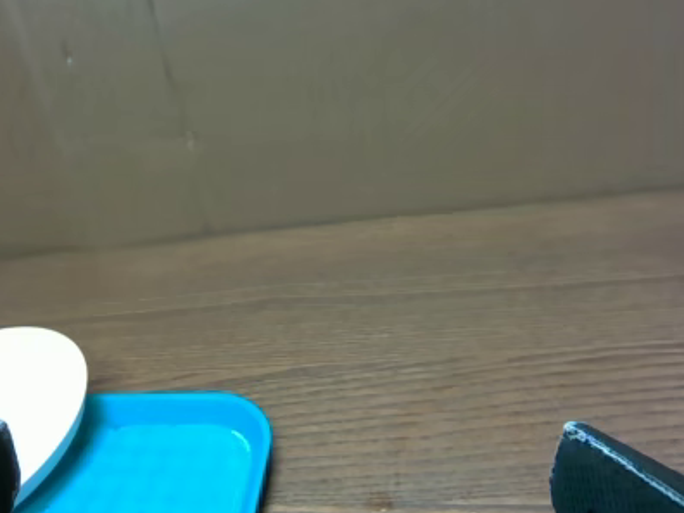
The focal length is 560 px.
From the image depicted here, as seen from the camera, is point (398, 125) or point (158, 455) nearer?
point (158, 455)

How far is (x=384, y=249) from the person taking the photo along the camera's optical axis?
1.852 ft

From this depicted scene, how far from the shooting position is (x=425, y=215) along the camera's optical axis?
2.056 ft

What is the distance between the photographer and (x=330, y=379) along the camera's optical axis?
39.4 centimetres

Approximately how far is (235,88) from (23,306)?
0.311m

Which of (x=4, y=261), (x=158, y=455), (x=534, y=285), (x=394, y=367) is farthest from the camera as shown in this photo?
(x=4, y=261)

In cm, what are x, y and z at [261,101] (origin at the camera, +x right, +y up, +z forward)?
(-8.3, 15.9, 56.5)

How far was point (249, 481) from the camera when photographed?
31.6 cm

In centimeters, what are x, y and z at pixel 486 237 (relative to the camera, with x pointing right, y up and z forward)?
(13.8, 1.9, 56.3)

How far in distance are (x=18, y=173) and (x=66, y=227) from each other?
81 mm

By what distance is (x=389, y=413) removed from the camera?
14.16 inches

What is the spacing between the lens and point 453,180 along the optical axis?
1.996 feet

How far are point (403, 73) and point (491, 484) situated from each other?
15.24 inches

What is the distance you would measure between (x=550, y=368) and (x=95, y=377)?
33.1cm

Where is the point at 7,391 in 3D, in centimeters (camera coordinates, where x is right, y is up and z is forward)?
(-24.9, -10.1, 39.4)

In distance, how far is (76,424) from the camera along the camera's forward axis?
1.076 ft

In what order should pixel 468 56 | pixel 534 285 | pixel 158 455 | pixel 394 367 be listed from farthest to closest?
pixel 468 56
pixel 534 285
pixel 394 367
pixel 158 455

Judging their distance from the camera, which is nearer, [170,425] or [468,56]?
[170,425]

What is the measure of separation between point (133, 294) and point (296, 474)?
0.970 ft

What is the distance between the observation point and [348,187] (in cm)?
61.2

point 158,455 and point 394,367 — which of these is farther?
point 394,367

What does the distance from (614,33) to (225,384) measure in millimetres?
463

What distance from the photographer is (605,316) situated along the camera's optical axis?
42.8 centimetres
